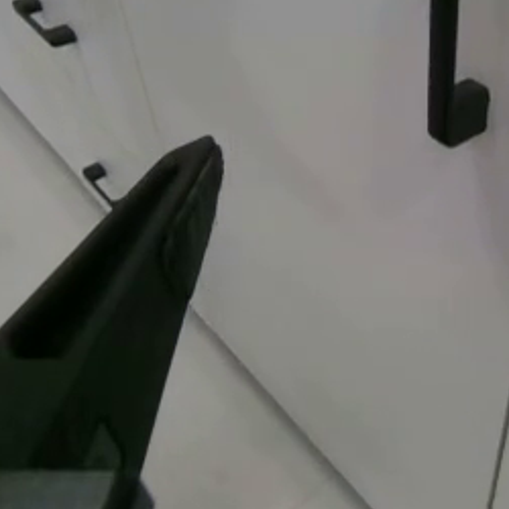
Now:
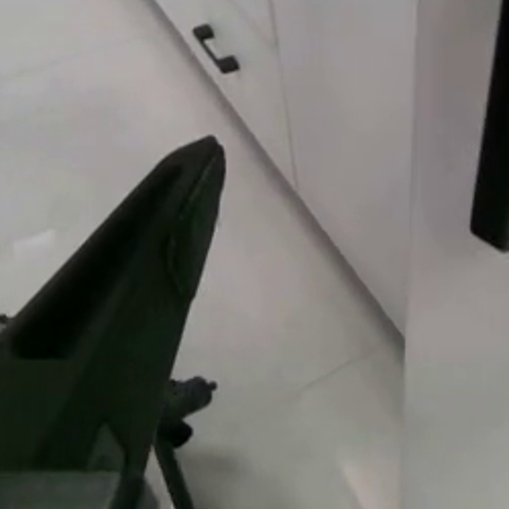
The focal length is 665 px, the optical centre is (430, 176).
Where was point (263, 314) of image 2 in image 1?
[192, 469]
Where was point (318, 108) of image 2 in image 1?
[226, 254]
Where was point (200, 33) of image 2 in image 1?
[90, 173]
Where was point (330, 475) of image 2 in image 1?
out of view
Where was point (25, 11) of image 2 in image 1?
out of view
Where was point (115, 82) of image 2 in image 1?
[2, 225]
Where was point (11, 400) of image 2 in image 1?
on the gripper
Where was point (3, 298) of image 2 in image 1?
out of view
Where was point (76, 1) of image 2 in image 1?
out of view
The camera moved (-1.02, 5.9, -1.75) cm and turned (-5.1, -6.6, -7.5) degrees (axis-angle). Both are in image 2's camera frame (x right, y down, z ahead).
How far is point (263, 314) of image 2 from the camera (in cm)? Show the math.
Match in image 1: (192, 469)
Lens distortion: small
Without the rotation = (192, 469) rotated by (5.1, 6.6, 7.5) degrees = (252, 366)
Parallax in y = 366 - 314 = 52 px
Pixels from centre = 366 - 176 = 190 px
Depth = (focal length * move down - pixels from centre * move ahead) / parallax = (665 * 5.9 - 190 * (-1.75)) / 52 = (3923.5 - (-332.5)) / 52 = 4256 / 52 = 81.8 cm
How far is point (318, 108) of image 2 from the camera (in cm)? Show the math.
Match in image 1: (226, 254)
Lens distortion: small
Without the rotation = (226, 254) rotated by (5.1, 6.6, 7.5) degrees = (304, 172)
Parallax in y = 172 - 108 = 64 px
Pixels from centre = 172 - 176 = -4 px
Depth = (focal length * move down - pixels from centre * move ahead) / parallax = (665 * 5.9 - (-4) * (-1.75)) / 64 = (3923.5 - 7) / 64 = 3916.5 / 64 = 61.2 cm
